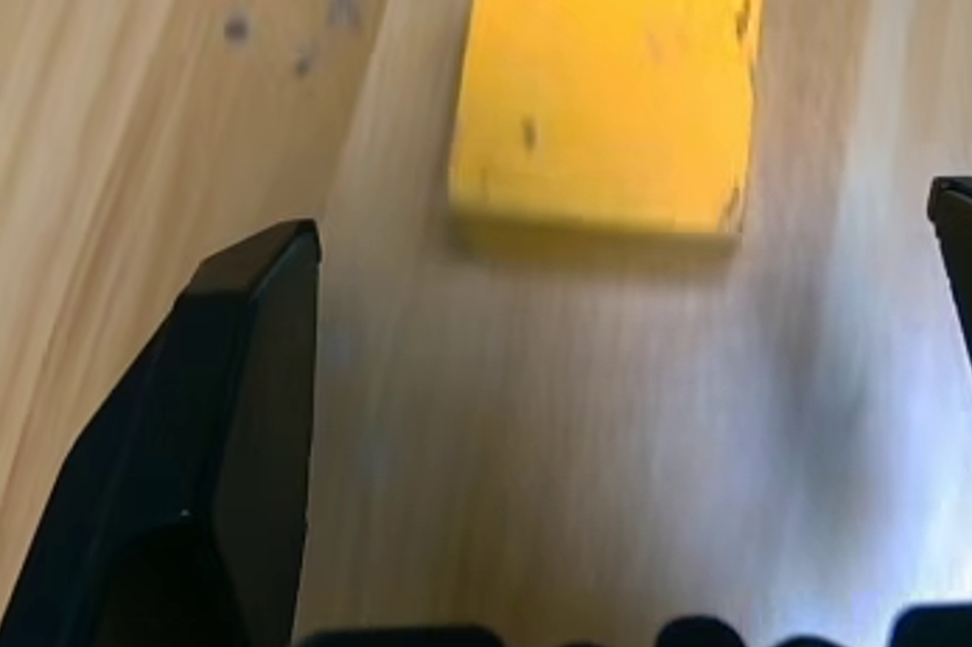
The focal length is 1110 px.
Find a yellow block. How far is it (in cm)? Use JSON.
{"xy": [609, 68], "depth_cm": 15.1}
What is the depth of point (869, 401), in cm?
16.4
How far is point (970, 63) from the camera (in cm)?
17.5
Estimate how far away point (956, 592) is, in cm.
15.6
